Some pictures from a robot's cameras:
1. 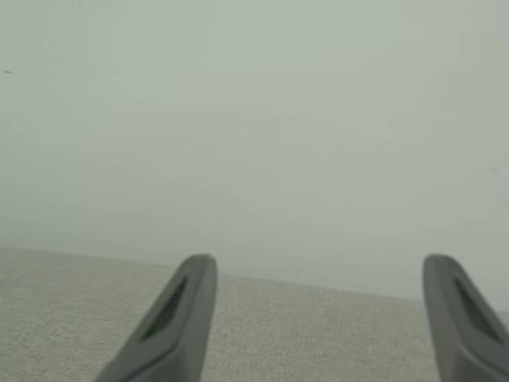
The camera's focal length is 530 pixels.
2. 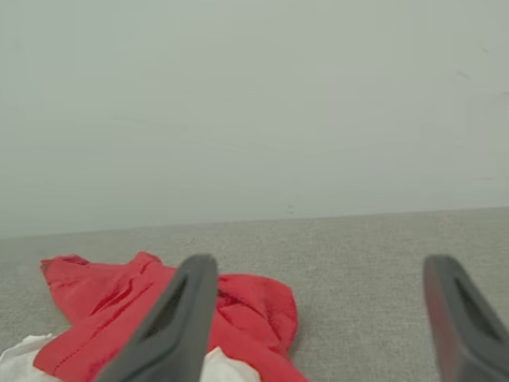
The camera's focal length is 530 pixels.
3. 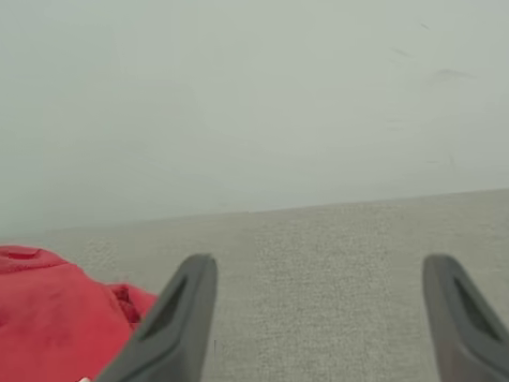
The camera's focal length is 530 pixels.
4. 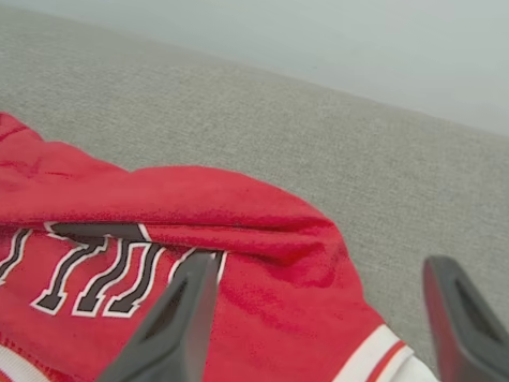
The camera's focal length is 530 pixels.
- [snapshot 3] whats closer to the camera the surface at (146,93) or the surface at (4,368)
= surface at (4,368)
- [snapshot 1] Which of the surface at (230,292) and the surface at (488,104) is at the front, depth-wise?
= surface at (230,292)
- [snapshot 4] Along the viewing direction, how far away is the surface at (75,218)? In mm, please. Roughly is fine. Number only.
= 278
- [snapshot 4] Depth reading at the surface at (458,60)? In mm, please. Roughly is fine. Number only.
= 560
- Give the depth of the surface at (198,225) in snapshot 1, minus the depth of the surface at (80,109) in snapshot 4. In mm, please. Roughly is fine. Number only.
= 309
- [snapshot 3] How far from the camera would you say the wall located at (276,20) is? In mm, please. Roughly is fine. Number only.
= 572
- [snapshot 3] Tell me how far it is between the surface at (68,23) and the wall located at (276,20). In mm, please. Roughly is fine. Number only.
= 221
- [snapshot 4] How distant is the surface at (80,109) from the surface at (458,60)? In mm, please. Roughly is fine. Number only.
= 391
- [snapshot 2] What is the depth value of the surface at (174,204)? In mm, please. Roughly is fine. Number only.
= 733
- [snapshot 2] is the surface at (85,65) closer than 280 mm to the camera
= nope
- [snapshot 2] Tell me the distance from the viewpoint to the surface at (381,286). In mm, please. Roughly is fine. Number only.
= 361
